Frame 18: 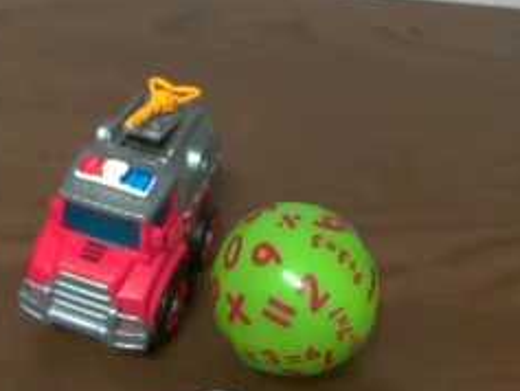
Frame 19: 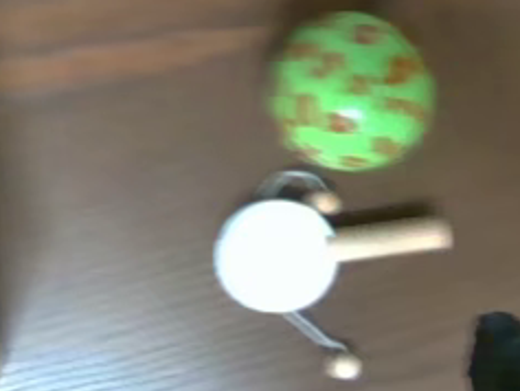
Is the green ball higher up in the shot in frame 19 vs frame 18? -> yes
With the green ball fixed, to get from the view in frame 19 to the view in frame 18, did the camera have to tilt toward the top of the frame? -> yes
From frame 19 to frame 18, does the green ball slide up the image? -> no
